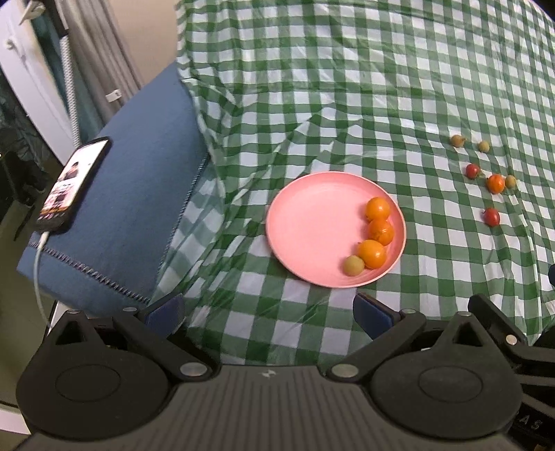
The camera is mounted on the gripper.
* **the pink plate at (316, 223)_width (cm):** 20
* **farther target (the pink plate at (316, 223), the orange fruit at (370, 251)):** pink plate
